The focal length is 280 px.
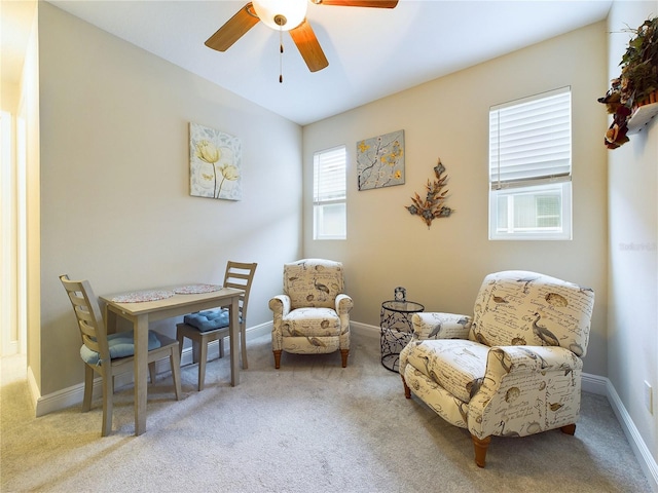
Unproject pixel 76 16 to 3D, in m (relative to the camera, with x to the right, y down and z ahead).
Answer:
(-1.81, -1.65, 2.01)

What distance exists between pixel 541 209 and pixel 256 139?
2926 mm

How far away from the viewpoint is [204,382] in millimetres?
2199

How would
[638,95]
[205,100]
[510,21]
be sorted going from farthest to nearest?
[205,100] > [510,21] > [638,95]

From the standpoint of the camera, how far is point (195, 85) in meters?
2.70

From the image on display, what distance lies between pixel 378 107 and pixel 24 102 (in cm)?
331

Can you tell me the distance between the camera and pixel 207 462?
4.77ft

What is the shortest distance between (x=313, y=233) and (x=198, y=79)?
210 centimetres

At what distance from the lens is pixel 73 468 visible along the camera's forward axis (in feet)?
4.64

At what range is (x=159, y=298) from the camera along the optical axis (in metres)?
1.99

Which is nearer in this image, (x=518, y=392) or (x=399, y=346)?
(x=518, y=392)

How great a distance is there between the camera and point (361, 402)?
201 cm

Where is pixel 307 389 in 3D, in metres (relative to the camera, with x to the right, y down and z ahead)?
(-0.16, 1.11, 2.17)

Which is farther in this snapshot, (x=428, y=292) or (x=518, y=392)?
(x=428, y=292)

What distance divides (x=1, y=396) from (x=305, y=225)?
3.10 metres

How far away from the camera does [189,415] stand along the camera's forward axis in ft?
6.04

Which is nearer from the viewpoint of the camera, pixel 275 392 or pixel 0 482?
pixel 0 482

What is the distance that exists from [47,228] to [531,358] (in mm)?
3035

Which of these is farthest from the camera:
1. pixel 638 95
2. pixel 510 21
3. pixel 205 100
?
pixel 205 100

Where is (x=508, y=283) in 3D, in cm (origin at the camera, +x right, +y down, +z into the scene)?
(127, 27, 198)

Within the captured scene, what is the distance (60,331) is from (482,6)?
3.69 metres

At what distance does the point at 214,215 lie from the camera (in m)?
2.86

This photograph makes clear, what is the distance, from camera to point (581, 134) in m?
2.12
